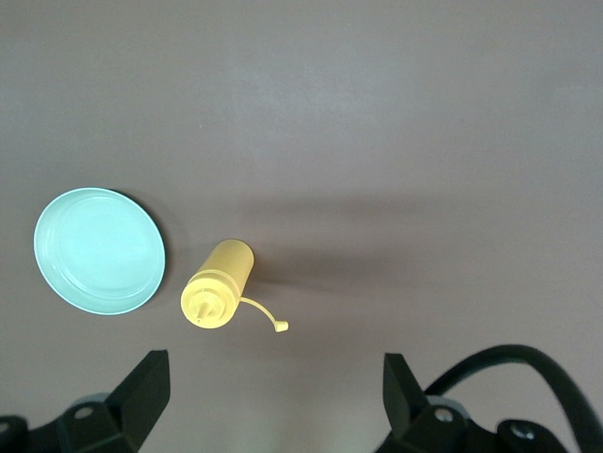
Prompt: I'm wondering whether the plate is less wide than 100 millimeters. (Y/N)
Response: N.

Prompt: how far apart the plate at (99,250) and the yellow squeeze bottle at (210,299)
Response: 276 millimeters.

